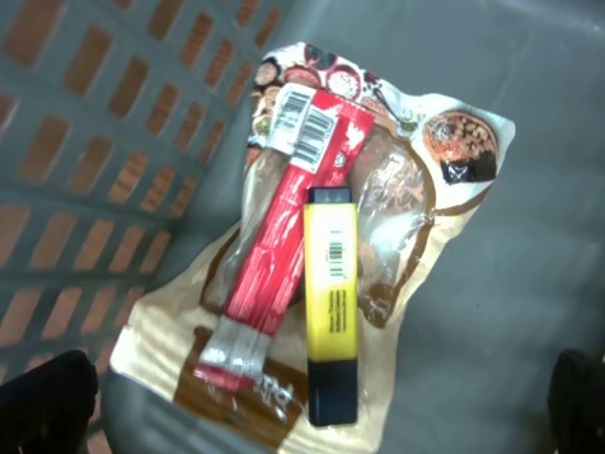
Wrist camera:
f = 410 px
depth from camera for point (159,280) around 25.0 cm
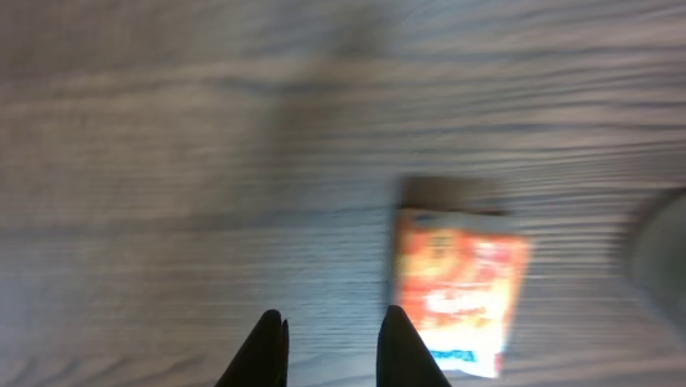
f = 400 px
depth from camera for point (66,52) around 17.5 cm
